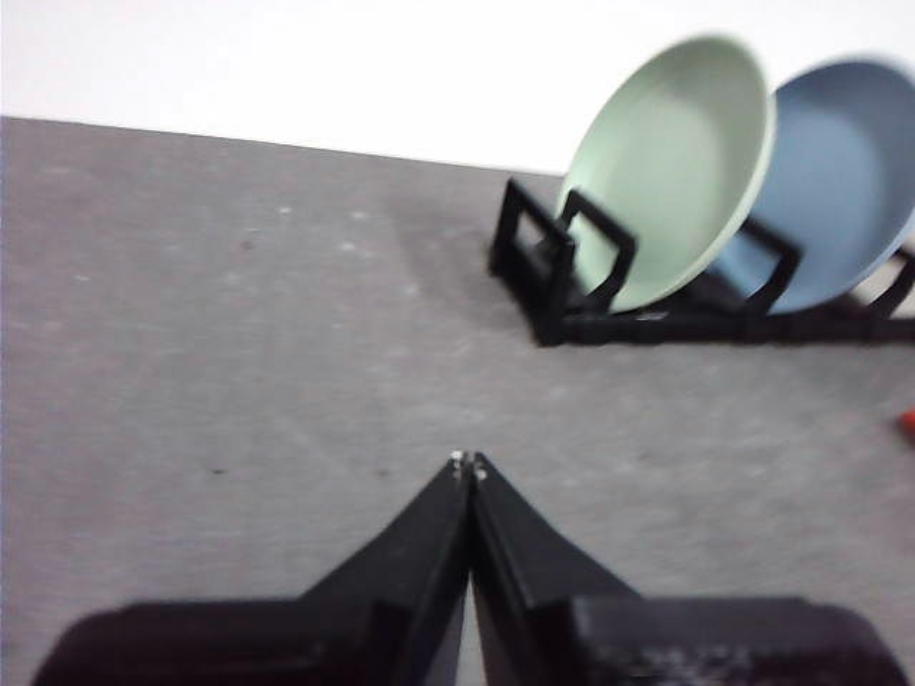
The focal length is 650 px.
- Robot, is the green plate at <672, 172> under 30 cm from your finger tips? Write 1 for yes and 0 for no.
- 0
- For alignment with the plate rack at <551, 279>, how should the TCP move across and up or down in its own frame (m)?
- The gripper should go 0.056 m to the right and 0.040 m down.
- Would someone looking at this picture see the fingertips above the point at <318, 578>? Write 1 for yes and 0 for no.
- 1.
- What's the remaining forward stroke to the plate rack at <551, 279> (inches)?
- 12.1 in from the fingertips.
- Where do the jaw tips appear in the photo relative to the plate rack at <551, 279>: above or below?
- The jaw tips appear below the plate rack at <551, 279> in the photo.
